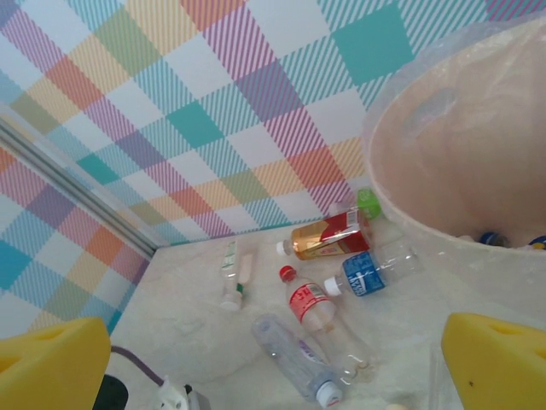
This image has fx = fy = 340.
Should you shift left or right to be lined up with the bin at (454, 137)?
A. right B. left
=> A.
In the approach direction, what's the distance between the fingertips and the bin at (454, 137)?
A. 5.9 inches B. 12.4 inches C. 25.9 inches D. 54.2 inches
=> B.
